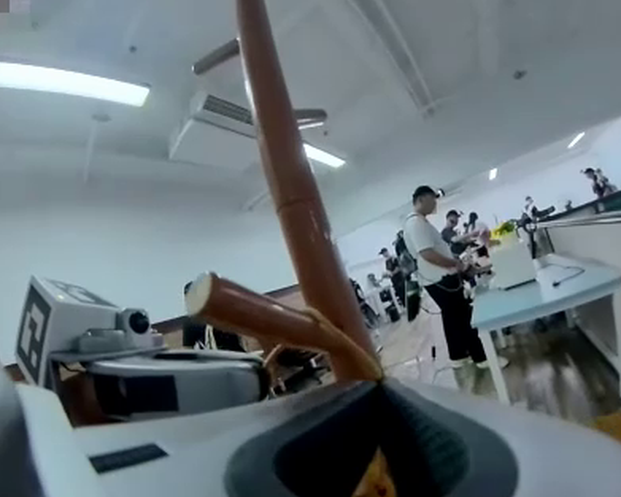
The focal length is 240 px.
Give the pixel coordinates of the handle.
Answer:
(369, 491)

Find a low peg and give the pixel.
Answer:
(262, 310)

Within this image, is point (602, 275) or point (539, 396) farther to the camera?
point (539, 396)

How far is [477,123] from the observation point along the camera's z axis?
305.5cm

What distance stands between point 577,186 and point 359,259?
5.51 metres

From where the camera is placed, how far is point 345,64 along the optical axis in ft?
7.78

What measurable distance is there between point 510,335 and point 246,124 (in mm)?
3346

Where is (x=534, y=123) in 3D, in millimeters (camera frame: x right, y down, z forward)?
(3427, -2146, 2498)

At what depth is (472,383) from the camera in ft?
4.97

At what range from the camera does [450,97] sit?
302.0cm

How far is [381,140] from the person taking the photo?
4070 mm

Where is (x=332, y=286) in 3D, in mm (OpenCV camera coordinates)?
(13, 24, 148)

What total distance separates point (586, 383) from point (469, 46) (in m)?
3.89

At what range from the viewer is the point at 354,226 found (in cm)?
478.3

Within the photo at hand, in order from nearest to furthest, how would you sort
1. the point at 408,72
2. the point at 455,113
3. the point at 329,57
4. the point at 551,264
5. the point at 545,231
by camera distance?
the point at 551,264, the point at 545,231, the point at 329,57, the point at 408,72, the point at 455,113

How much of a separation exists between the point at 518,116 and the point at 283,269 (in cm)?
475.7

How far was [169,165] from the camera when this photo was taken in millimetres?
2985

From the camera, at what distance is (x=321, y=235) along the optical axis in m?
0.15

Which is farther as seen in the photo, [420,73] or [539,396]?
[420,73]
